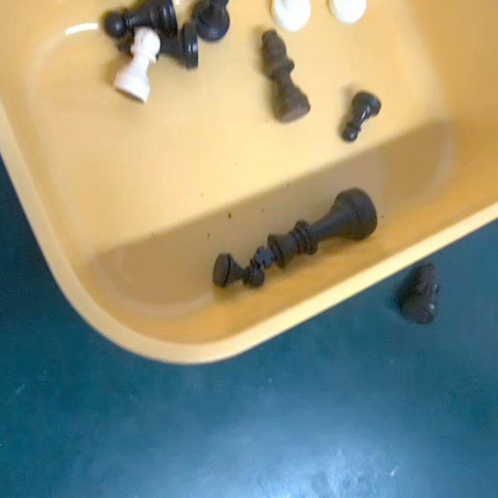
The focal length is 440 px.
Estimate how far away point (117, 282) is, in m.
0.198
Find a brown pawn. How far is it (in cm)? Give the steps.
Pixel: (289, 102)
Edges: (266, 31), (295, 119)
Size in the image = sqrt((295 - 266)^2 + (119 - 31)^2) = 93 px
True size ≈ 4.4 cm
Distance = focal length * true size / size in the image = 440 * 4.4 / 93 = 20.8 cm
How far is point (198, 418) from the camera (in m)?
0.208
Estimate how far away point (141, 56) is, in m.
0.198
